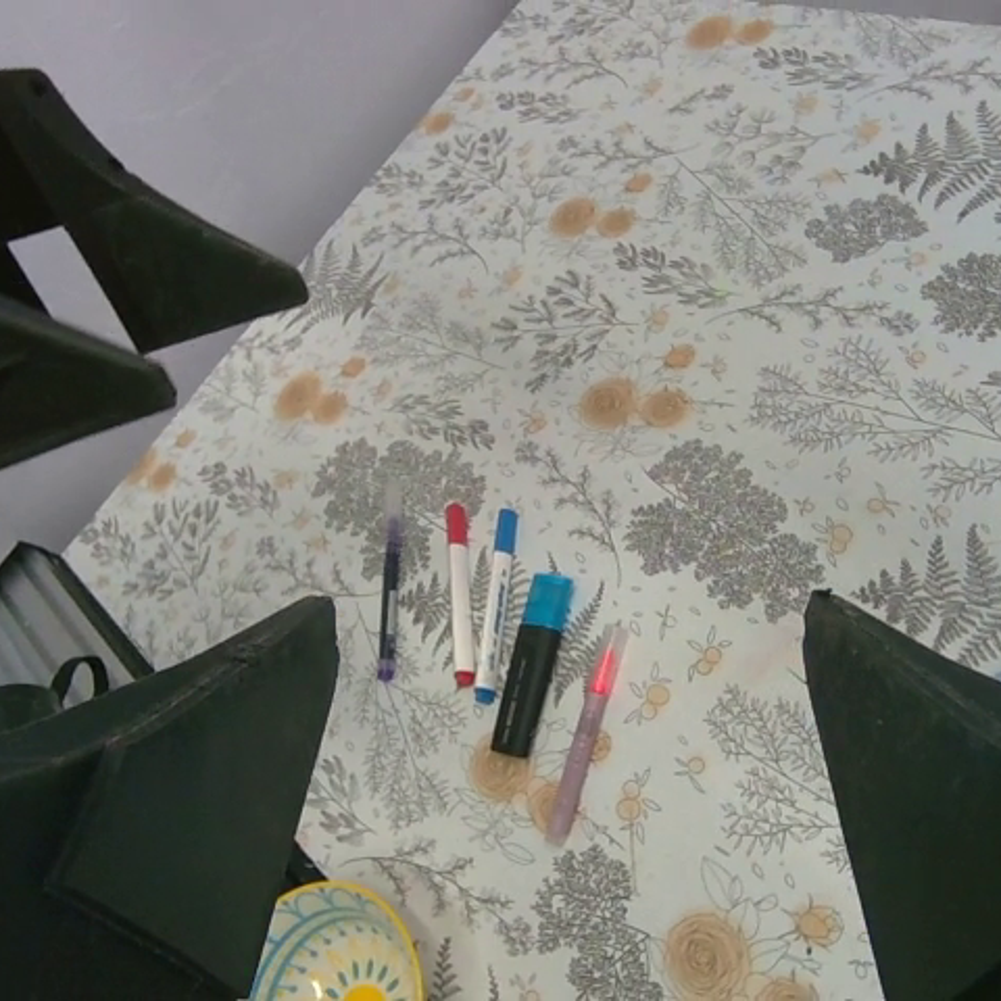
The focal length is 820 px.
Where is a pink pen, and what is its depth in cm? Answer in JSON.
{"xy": [587, 730], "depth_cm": 44.5}
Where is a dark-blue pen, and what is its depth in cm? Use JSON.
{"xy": [391, 599], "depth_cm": 53.7}
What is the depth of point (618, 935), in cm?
40.0
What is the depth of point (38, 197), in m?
0.281
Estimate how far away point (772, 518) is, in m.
0.463
